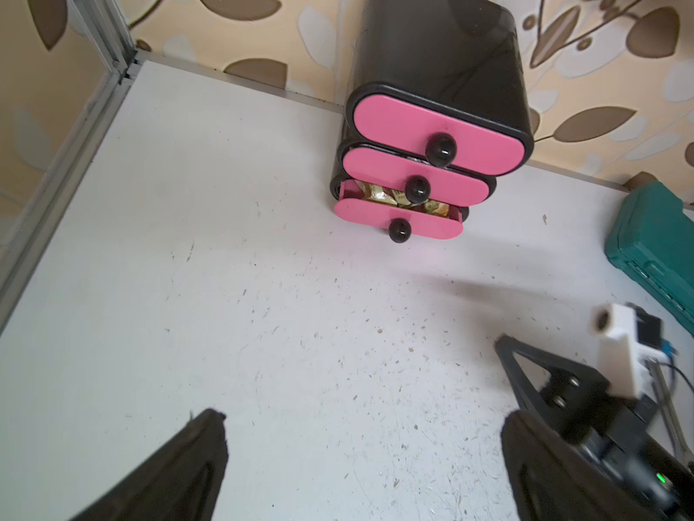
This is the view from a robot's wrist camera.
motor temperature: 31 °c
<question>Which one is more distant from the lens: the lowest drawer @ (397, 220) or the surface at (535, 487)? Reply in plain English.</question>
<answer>Looks like the lowest drawer @ (397, 220).</answer>
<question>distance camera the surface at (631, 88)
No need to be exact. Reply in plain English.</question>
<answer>Around 413mm.</answer>
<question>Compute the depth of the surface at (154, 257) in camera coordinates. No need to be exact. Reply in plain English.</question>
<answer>About 349mm from the camera.</answer>
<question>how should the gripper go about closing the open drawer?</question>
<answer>push its front gently inward</answer>
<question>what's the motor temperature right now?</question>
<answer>31 °c</answer>
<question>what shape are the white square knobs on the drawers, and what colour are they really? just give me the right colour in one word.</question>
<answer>black</answer>
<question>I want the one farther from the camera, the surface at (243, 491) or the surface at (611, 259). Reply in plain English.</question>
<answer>It would be the surface at (611, 259).</answer>
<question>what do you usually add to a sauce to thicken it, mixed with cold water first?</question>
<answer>cornstarch</answer>
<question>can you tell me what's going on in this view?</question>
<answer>a white, scuffed tabletop sits against a wall with leafy patterned wallpaper, and a small black unit with pink drawers stands at the back. the bottom drawer is partly open with some small wrapped items inside. there's a teal case on the right, and part of a black and white robot arm nearby, with dark gripper fingers at the bottom edge.</answer>
